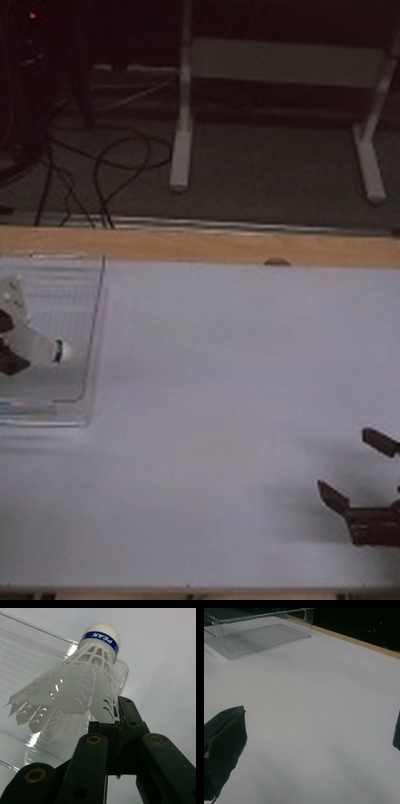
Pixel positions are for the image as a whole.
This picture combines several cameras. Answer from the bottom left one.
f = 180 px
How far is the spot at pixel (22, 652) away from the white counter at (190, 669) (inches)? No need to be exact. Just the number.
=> 10
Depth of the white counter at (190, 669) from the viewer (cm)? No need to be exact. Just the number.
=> 26
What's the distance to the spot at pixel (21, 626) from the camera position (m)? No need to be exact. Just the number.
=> 0.28
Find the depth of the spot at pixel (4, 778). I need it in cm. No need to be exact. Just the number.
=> 27
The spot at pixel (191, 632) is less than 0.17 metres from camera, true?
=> no
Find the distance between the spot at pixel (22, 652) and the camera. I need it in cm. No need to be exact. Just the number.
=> 28
